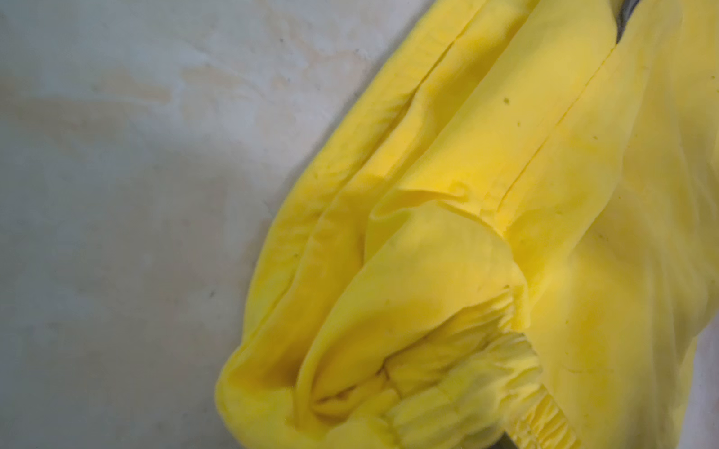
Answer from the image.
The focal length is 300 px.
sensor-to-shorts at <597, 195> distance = 124 millimetres
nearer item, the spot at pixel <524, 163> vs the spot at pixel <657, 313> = the spot at pixel <524, 163>
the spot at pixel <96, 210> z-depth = 75 millimetres
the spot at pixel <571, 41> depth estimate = 120 millimetres
